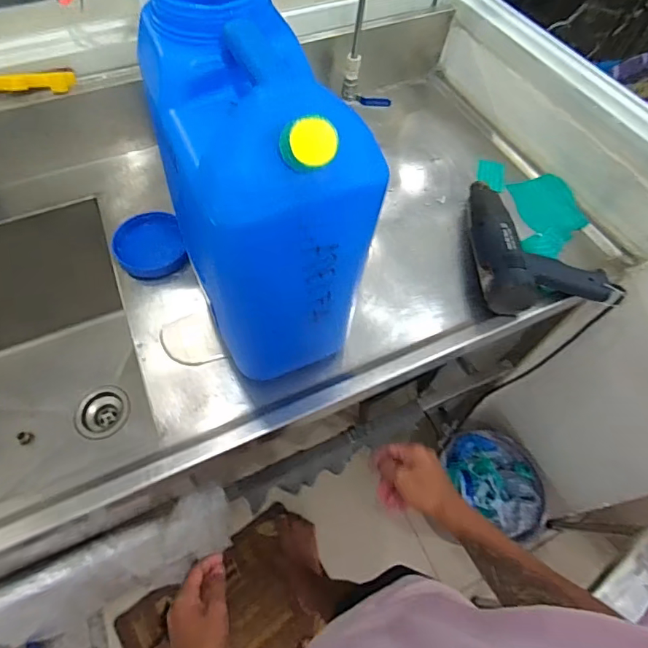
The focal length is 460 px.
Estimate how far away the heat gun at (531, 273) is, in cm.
74.8
